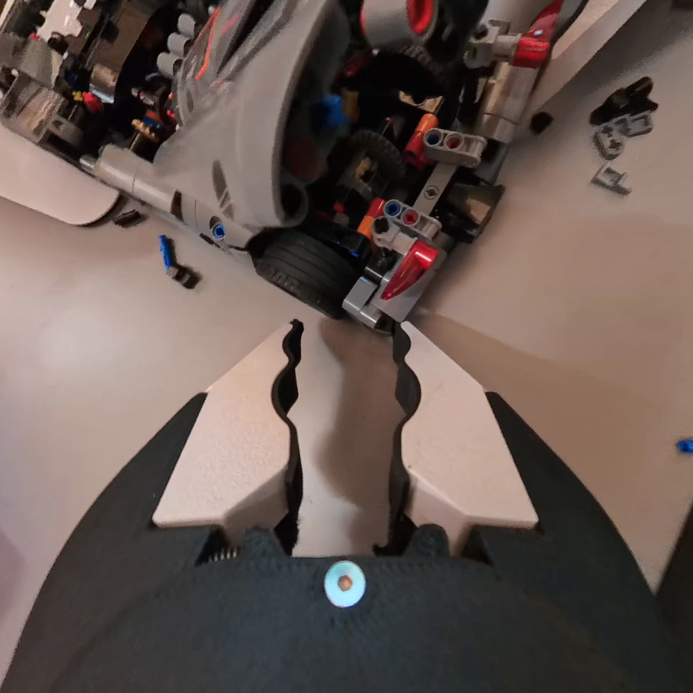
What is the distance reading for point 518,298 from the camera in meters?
0.149

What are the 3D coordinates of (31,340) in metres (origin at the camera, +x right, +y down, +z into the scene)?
(-0.203, -0.003, 0.212)

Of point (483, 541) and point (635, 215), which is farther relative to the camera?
point (635, 215)

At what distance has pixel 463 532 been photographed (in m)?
0.061

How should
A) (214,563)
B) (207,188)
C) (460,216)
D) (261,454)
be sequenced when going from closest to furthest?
1. (214,563)
2. (261,454)
3. (207,188)
4. (460,216)

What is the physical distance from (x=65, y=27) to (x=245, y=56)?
0.226 metres

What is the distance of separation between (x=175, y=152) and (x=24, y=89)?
10.9cm

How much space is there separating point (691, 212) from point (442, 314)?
10.8 centimetres

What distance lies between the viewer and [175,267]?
0.186 meters

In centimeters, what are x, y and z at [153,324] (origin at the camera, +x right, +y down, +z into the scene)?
(-11.3, -1.2, 19.3)

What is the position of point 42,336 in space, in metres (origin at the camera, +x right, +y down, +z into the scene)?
(-0.195, -0.005, 0.210)

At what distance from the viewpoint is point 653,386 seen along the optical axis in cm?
13.3

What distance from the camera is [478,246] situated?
0.514 ft

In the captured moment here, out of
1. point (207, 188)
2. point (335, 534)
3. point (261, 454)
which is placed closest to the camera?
point (261, 454)

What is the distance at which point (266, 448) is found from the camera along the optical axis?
0.075m

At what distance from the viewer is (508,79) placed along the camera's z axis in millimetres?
122

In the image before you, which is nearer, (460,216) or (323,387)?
(460,216)

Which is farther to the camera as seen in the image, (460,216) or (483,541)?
(460,216)

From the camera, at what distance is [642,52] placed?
15.1cm

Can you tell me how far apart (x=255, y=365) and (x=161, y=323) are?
0.394ft

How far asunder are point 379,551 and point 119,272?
0.216m

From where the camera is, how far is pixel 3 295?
0.222 m

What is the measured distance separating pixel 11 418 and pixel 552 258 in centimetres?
32.3
